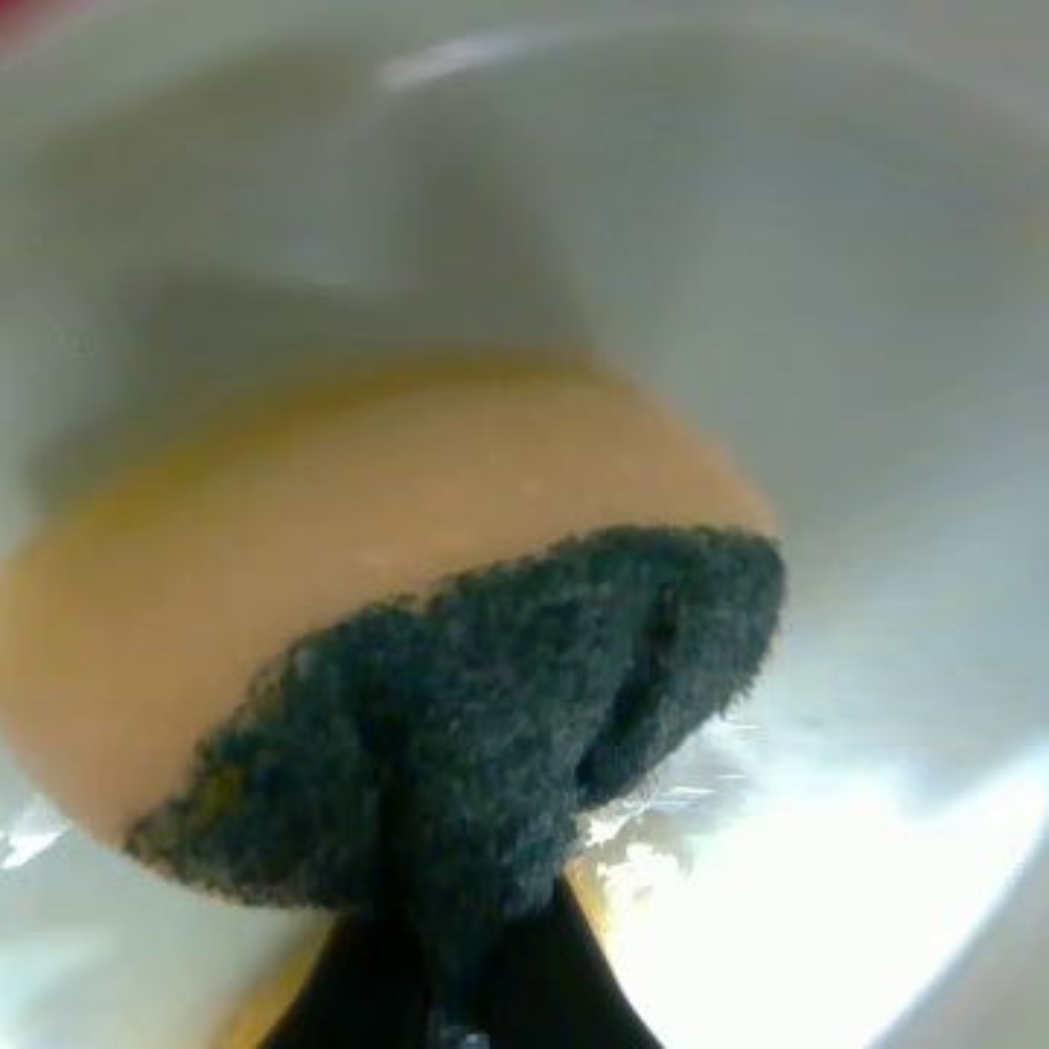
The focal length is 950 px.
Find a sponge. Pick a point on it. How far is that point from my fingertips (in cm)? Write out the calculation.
Where the fingertips would meet: pixel (460, 861), depth ≈ 9.5 cm
Sponge: pixel (371, 636), depth ≈ 7.5 cm
Ahead = object depth − fingertip depth = 7.5 − 9.5 = -2.0 cm
Right of the fingertips ≈ -0.7 cm
Down from the fingertips ≈ -2.5 cm
Distance = √(ahead² + right² + down²) = √((-2.0)² + (-0.7)² + (-2.5)²) = 3.3 cm
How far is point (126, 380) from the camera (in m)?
0.076
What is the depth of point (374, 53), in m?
0.068
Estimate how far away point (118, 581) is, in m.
0.078
